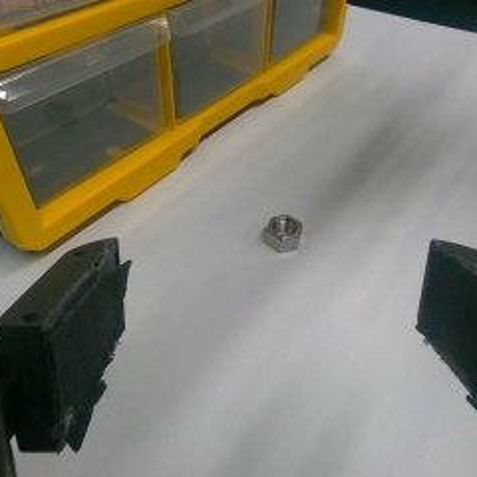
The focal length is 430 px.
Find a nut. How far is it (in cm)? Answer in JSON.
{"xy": [283, 233], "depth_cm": 27.0}
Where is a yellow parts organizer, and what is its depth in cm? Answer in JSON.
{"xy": [72, 90], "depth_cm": 23.5}
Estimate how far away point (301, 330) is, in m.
0.229
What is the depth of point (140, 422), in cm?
19.4
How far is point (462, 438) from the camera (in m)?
0.192
